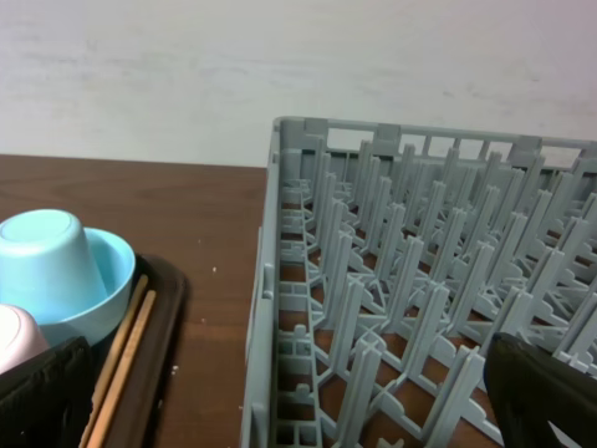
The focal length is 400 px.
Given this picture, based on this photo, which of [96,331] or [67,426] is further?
[96,331]

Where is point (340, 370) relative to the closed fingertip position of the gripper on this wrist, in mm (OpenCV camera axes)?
(33, 67, 187)

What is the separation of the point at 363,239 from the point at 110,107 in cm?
39.3

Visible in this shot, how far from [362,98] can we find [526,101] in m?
0.242

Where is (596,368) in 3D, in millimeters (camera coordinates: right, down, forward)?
(220, 107, 307)

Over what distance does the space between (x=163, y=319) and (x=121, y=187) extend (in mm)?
269

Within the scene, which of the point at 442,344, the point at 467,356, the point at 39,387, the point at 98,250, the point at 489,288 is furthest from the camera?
the point at 489,288

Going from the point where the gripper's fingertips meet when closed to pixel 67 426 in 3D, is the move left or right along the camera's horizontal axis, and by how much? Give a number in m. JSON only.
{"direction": "left", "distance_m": 0.044}

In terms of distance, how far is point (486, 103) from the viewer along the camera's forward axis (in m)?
0.595

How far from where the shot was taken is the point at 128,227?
1.446ft

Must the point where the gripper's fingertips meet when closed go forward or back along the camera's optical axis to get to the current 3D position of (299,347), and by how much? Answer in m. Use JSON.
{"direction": "forward", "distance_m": 0.201}

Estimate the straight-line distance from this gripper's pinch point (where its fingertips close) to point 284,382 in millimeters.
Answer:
191

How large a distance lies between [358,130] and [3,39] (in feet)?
1.545

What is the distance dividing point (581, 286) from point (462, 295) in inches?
6.17

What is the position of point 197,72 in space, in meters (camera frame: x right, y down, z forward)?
(-0.138, -0.205, 0.539)

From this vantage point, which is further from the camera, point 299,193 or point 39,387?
point 299,193

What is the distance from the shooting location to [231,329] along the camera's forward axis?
32.8cm

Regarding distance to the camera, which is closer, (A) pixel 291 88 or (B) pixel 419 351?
(B) pixel 419 351

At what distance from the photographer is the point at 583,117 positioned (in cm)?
61.8

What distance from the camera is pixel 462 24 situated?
1.761 feet

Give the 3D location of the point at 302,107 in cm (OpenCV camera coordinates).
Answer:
(0.6, -16.6, 57.6)

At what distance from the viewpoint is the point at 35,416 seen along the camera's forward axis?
7.2 centimetres

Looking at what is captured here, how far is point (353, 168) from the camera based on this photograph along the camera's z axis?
1.706 feet

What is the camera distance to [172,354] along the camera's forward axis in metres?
0.298

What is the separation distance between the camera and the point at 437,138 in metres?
0.547

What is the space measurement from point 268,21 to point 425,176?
0.922ft

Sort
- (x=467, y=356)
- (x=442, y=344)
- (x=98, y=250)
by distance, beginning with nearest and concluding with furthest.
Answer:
(x=467, y=356), (x=442, y=344), (x=98, y=250)
